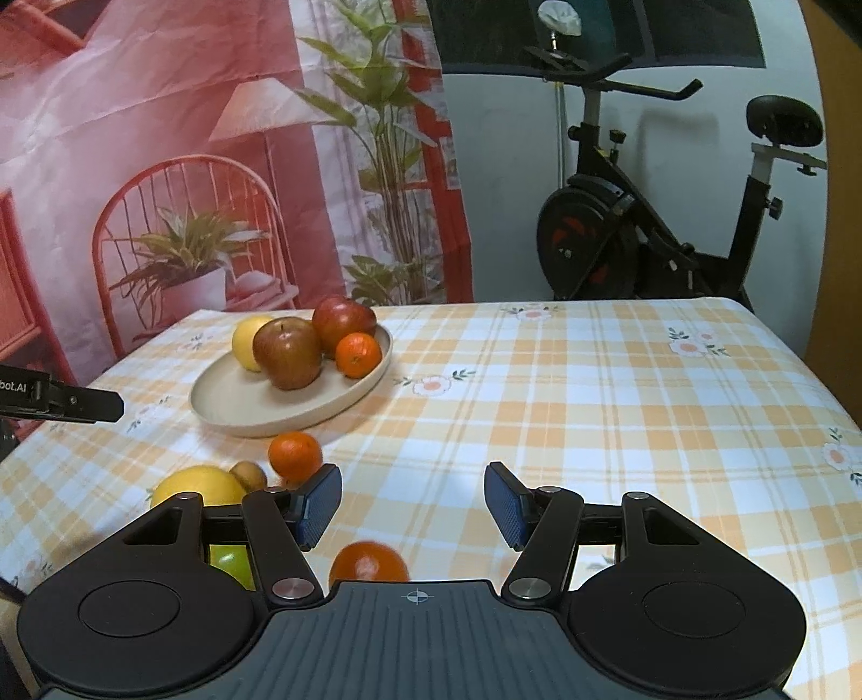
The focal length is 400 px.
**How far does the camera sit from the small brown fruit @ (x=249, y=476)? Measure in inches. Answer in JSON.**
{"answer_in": 9.1}

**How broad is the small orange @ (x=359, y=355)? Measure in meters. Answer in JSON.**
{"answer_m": 0.041}

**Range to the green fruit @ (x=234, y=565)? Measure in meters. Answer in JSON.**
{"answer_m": 0.144}

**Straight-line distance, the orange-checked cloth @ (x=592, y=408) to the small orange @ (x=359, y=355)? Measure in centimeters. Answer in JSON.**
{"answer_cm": 18.9}

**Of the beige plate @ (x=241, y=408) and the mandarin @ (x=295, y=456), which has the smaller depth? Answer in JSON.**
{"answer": "mandarin"}

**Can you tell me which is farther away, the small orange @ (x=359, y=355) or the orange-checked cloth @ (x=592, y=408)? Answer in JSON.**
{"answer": "small orange"}

